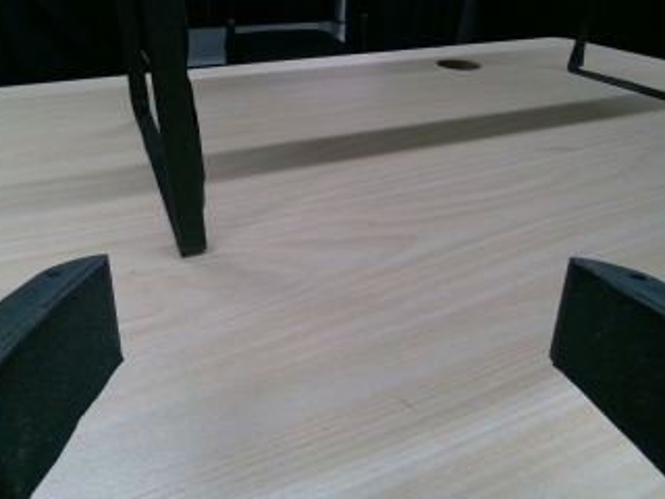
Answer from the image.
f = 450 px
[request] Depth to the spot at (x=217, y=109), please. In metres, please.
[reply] 0.376 metres
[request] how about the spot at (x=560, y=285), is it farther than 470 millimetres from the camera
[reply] nope
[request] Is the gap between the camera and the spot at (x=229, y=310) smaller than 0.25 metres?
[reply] yep
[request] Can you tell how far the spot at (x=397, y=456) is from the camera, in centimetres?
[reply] 13.8 centimetres
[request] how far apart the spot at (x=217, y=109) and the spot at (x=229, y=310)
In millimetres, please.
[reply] 248 millimetres
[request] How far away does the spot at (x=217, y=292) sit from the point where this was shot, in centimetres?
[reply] 19.1 centimetres
